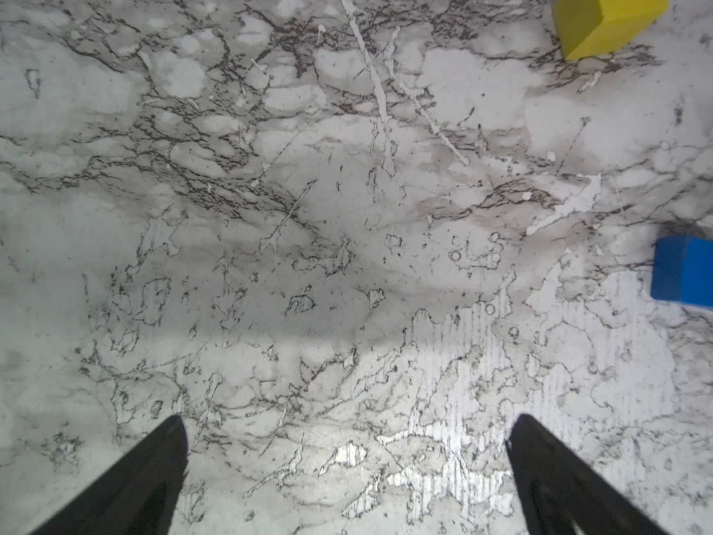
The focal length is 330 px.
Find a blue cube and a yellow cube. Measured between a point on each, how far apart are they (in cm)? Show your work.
Blue cube: at (698, 266), depth ≈ 15.5 cm
Yellow cube: at (613, 0), depth ≈ 14.9 cm
Gap across the image ≈ 12.1 cm
Depth gap = 15.5 − 14.9 = 0.6 cm
Total distance = √(gap across the image² + depth gap²) = √(12.1² + 0.6²) = 12.1 cm
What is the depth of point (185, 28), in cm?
18.3
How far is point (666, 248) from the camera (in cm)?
16.6
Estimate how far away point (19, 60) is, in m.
0.184
